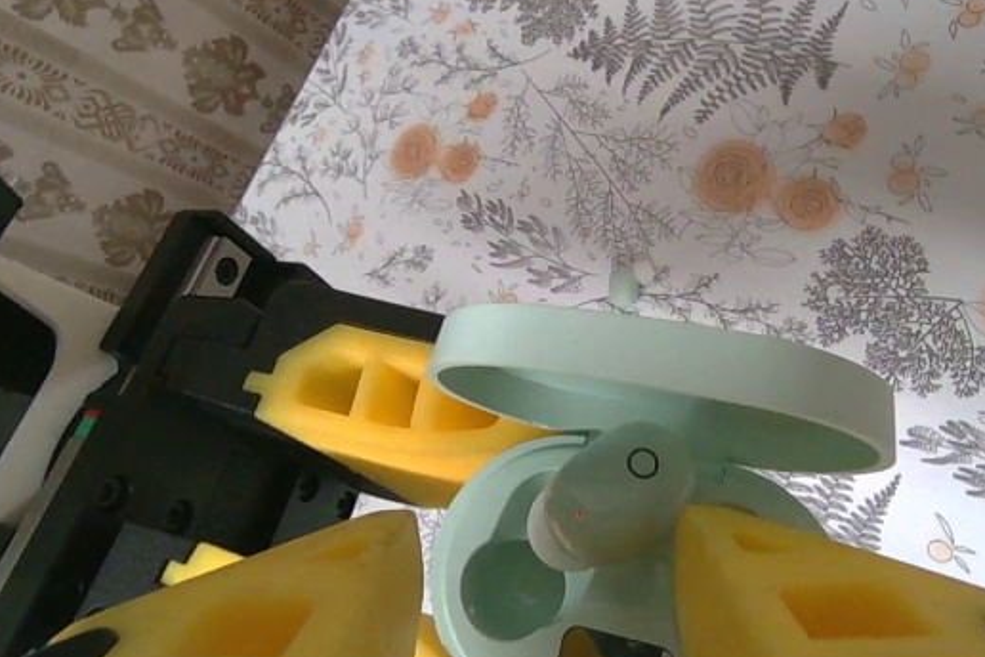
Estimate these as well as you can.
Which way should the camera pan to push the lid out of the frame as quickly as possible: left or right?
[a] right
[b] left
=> [b]
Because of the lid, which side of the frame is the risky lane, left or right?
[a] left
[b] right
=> [b]
